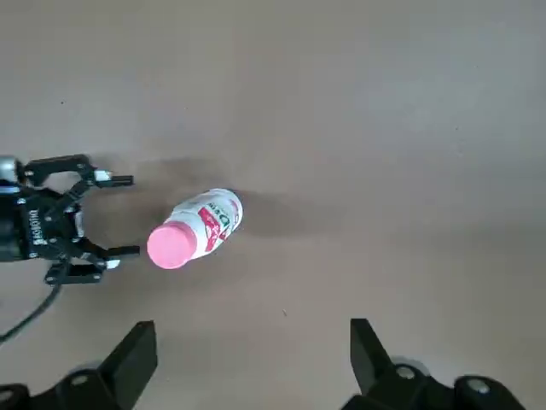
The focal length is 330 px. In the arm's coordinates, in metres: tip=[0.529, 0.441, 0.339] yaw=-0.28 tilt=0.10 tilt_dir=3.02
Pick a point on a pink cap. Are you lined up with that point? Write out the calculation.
Pink cap: at (171, 245)
Going straight down, the gripper lands at: (290, 214)
Offset right in the image: about -0.094 m
Offset up in the image: about 0.004 m
Image right, in the arm's axes = (cos(yaw), sin(yaw)) = (cos(-0.28), sin(-0.28)) = (0.961, -0.276)
Image up, in the arm's axes = (-sin(yaw), cos(yaw)) = (0.276, 0.961)
Move = offset right * image right + offset up * image up = -0.094 * (0.961, -0.276) + 0.004 * (0.276, 0.961) = (-0.089, 0.030) m
Goal = tip + move = (0.529, 0.441) + (-0.089, 0.030) = (0.440, 0.471) m
Distance to move = sqrt((-0.089)^2 + 0.030^2) = 0.094 m
Lined up (within 0.02 m)? 0.094 >= 0.02, so no
